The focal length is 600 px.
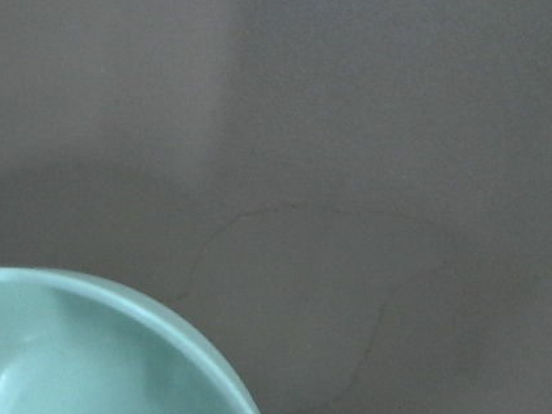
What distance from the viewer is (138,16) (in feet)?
0.612

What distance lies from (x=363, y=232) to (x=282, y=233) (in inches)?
1.00

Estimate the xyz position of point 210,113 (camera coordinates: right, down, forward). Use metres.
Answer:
(-0.021, -0.030, 0.189)

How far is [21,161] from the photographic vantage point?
192 millimetres

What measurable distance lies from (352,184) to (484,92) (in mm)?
48

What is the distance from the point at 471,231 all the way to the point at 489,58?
0.173ft

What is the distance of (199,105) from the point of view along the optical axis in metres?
0.188

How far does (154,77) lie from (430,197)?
94 millimetres

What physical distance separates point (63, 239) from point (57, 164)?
0.96 inches

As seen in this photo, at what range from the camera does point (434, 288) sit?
7.52 inches

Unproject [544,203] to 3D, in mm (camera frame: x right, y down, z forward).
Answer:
(81, -1, 187)

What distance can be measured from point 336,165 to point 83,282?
85 millimetres

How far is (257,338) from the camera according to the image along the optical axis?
0.195 meters

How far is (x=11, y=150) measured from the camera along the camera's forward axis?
192 millimetres

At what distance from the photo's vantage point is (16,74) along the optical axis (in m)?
0.190

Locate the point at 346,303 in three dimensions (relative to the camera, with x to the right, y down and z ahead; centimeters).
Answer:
(2.2, 3.0, 19.2)

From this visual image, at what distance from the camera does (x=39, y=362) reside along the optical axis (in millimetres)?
190

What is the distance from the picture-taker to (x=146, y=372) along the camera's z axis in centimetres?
18.8
